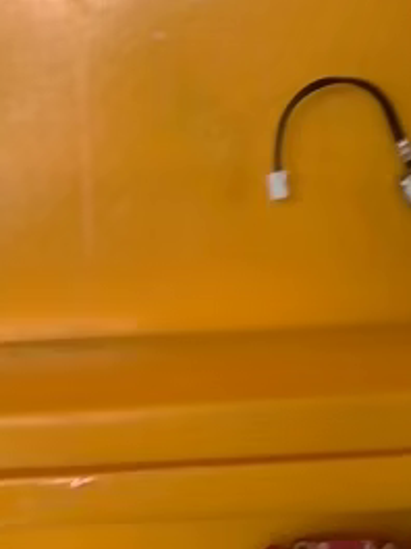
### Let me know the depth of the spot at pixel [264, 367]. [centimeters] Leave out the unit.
23.7

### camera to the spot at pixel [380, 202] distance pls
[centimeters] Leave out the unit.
26.5

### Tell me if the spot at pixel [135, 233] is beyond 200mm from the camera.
Yes.

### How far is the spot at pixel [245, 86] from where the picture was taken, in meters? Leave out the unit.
0.260

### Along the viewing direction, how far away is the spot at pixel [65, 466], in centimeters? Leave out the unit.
21.0

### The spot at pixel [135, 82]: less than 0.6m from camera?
Yes.

